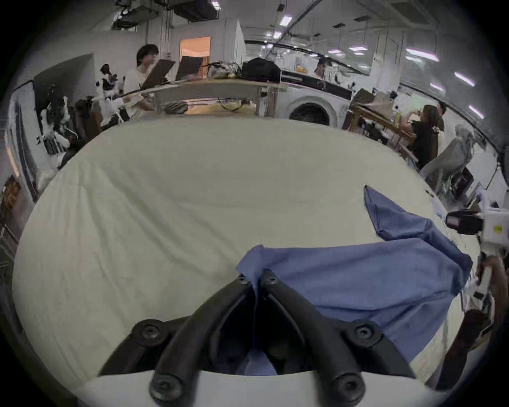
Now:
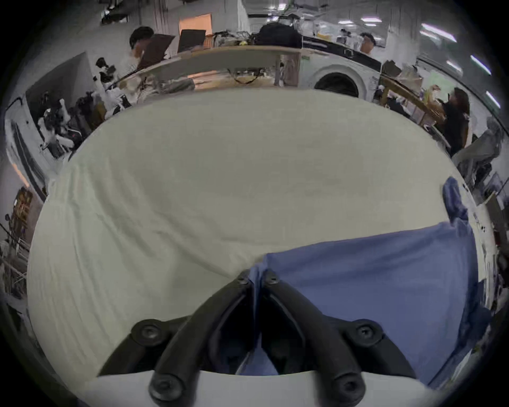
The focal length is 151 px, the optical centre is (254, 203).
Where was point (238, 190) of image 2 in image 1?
[210, 182]
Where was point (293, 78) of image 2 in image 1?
[272, 108]
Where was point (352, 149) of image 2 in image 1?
[298, 162]
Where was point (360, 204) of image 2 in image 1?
[293, 194]
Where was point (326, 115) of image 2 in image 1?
[286, 139]
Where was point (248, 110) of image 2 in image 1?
[226, 135]
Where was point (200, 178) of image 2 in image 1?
[188, 175]
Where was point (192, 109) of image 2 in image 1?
[185, 130]
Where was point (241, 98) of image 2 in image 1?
[223, 124]
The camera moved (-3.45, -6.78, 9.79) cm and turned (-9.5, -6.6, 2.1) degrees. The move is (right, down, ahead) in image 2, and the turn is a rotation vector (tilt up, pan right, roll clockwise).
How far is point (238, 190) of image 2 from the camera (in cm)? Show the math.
Match in image 1: (210, 182)
Lens distortion: small
With the camera's turn undone = (210, 182) rotated by (9.5, 6.6, -2.1) degrees = (226, 158)
Shift in y = 158 - 190 = -32 px
Pixels from centre = 158 - 203 = -45 px
Depth = (focal length · move down - pixels from centre · move ahead) / shift = (151 · (-6.78) - (-45) · 9.79) / (-32) = (-1023.78 - (-440.55)) / (-32) = -583.23 / (-32) = 18.2 cm
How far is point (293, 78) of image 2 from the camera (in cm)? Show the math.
Match in image 1: (272, 108)
Lens distortion: too large to triangulate
Depth by eye ≈ 69.8 cm
